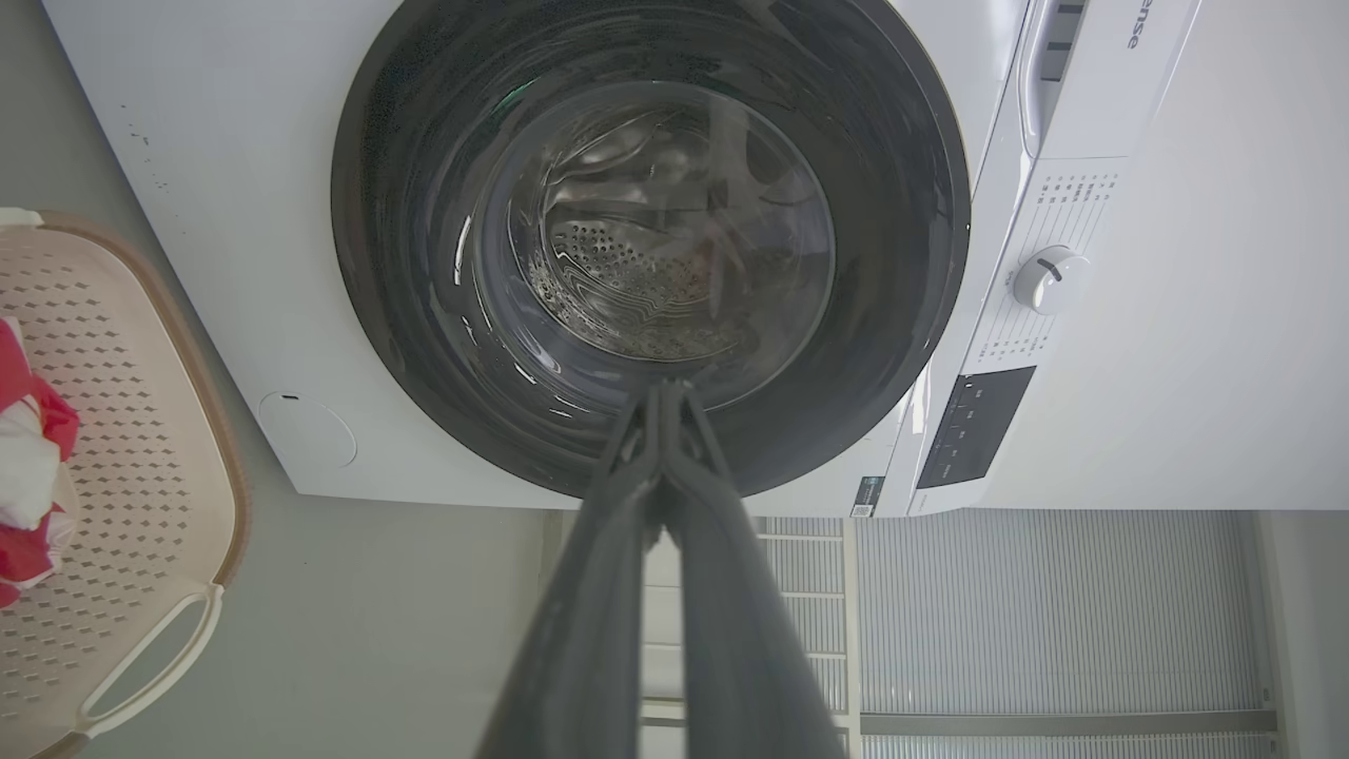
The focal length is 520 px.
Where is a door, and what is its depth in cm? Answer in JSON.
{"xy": [422, 265], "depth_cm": 42.5}
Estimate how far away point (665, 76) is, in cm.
36.7
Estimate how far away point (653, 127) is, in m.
0.416
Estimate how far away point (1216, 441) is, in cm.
60.0
